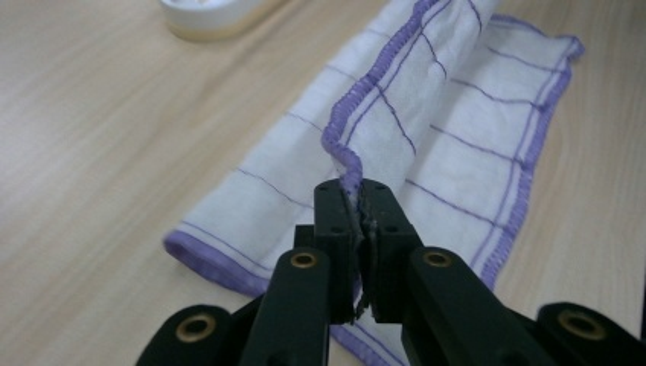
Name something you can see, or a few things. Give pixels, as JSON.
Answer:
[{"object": "hem", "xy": [346, 163]}]

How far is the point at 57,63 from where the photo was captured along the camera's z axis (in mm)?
222

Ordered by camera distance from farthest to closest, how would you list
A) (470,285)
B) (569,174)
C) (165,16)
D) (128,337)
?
1. (165,16)
2. (569,174)
3. (128,337)
4. (470,285)

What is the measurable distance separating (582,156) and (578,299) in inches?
3.54

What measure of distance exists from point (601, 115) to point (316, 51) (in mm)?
193

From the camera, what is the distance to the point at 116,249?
0.505ft

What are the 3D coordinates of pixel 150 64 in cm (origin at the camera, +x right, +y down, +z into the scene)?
(-11.8, -8.0, 22.3)

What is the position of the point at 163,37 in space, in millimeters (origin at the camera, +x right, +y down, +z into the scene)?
(-116, -106, 239)

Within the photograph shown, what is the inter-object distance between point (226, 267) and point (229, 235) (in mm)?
16

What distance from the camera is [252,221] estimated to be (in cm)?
16.1

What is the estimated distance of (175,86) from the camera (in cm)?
21.3

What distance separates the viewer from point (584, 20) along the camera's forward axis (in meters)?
0.268

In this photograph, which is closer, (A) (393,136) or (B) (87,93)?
(A) (393,136)

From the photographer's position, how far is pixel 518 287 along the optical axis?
151 millimetres

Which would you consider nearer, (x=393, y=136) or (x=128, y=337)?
(x=128, y=337)

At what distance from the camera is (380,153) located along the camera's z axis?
0.573 ft

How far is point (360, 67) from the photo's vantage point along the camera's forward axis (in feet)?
0.743

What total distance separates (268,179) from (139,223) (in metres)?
0.067
